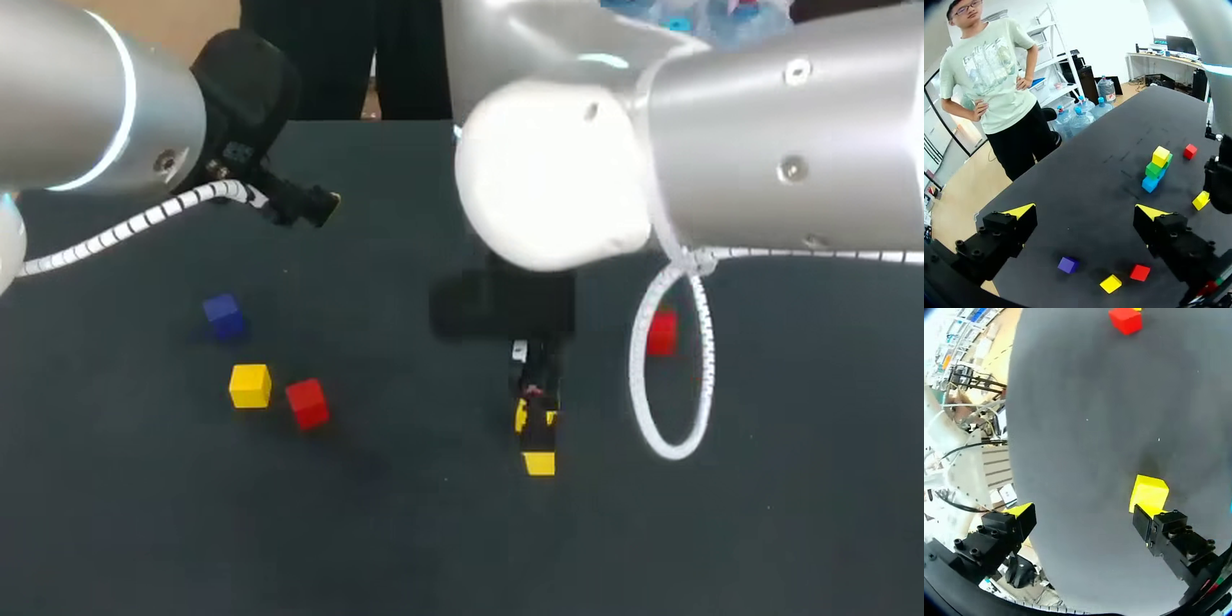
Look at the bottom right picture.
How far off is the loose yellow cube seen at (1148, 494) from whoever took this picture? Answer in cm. 10.2
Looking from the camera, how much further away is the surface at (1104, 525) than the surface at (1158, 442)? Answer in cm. 3.9
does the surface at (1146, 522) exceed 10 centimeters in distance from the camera No.
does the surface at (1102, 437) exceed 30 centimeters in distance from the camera No.
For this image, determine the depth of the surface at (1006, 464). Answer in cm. 49.3
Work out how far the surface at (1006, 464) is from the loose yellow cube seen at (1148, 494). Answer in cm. 52.3
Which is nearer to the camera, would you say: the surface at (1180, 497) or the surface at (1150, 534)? surface at (1150, 534)
